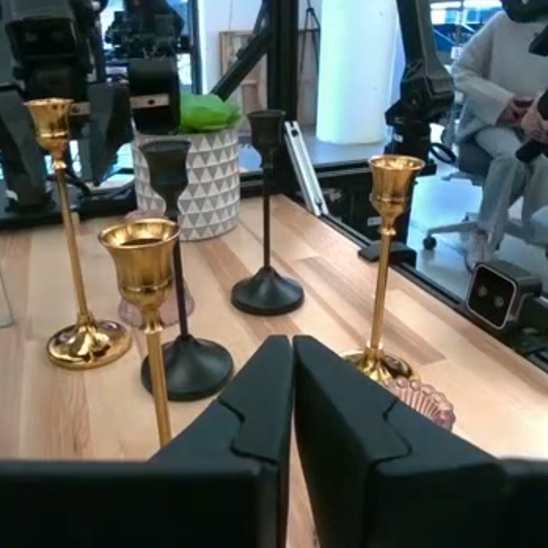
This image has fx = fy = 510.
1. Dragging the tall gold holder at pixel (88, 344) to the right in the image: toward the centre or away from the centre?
Toward the centre
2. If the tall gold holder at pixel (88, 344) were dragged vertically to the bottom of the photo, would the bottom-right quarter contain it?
No
